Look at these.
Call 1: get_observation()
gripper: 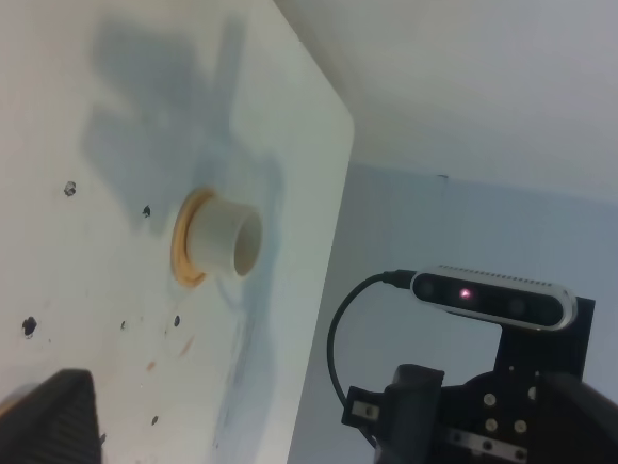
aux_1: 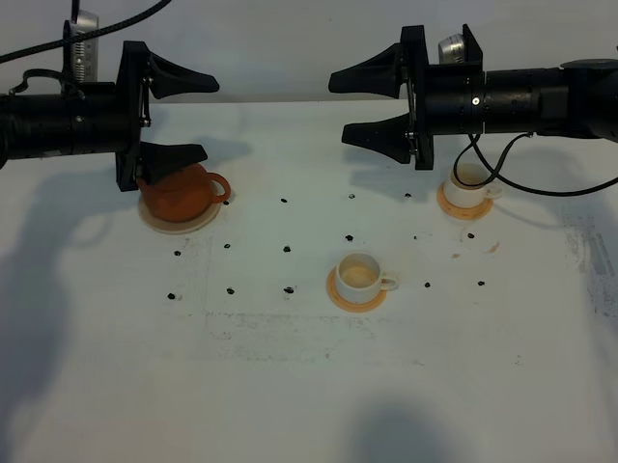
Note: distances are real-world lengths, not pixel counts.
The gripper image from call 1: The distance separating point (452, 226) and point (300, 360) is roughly 358 millimetres.
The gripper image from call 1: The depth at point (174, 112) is 394 millimetres.
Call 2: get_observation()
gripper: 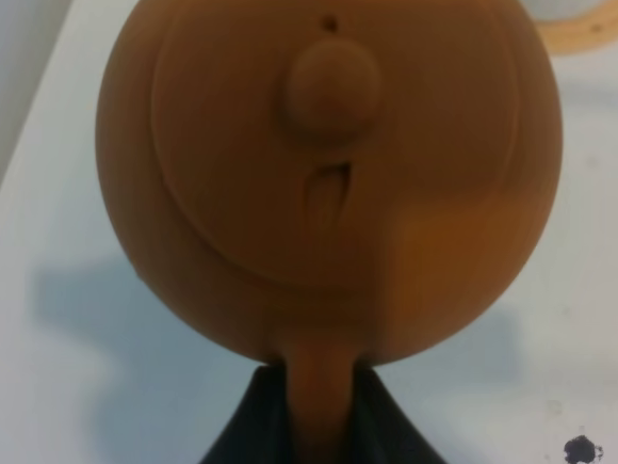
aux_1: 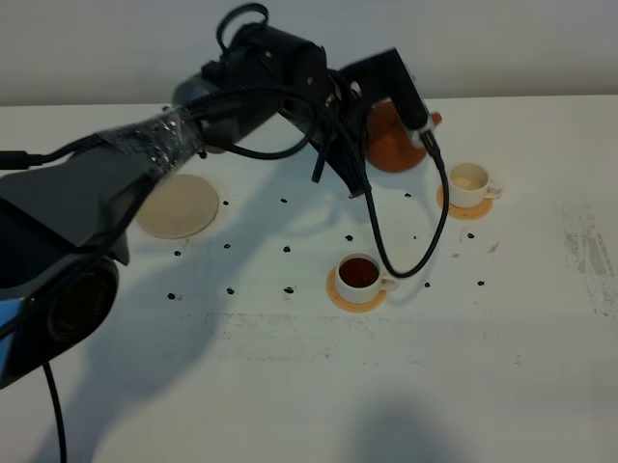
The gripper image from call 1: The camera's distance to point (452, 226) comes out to 1016 millimetres.
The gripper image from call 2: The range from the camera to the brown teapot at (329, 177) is 99 millimetres.
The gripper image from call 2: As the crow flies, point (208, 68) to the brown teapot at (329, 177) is 25 millimetres.
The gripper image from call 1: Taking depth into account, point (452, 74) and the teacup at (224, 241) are 348 millimetres apart.
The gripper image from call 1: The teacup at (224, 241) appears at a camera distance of 438 millimetres.
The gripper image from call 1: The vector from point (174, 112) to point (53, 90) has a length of 108 millimetres.
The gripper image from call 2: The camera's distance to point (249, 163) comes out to 99 millimetres.
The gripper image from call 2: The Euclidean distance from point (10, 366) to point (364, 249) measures 231 millimetres.
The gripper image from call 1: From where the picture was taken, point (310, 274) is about 761 millimetres away.
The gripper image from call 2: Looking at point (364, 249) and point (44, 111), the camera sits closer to point (364, 249).
